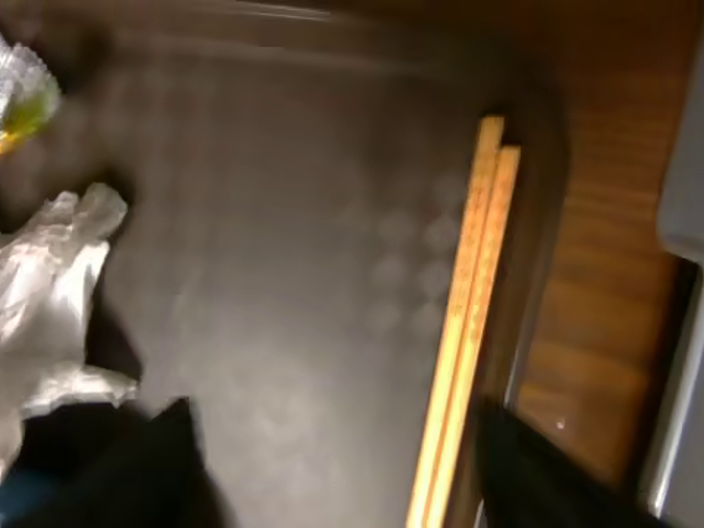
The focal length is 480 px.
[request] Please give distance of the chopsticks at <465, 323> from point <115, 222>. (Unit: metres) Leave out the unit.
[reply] 0.144
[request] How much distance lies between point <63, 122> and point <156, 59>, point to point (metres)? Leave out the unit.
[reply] 0.046
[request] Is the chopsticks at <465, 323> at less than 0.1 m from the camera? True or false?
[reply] false
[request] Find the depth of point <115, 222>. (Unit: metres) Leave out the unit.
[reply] 0.183
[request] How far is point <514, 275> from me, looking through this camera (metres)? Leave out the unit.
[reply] 0.186
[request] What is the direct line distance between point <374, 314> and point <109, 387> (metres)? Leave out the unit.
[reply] 0.113
